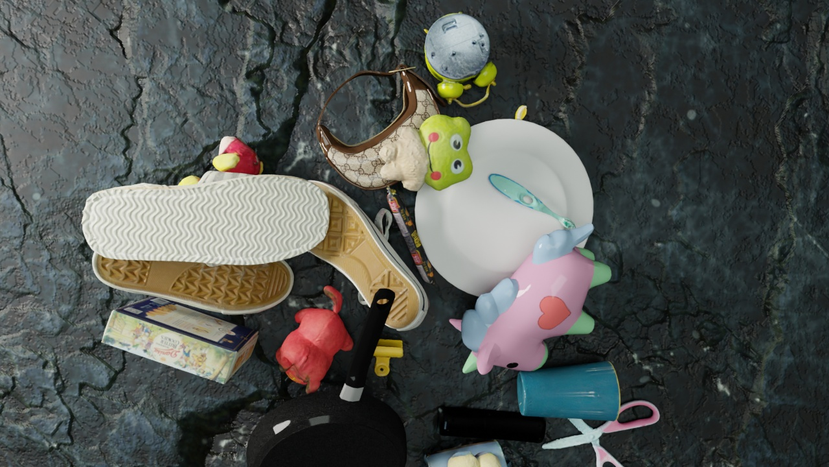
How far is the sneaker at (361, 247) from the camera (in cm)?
75.9
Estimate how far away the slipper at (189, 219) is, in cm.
69.8
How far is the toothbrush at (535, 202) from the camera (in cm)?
77.2
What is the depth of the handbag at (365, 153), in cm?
75.3
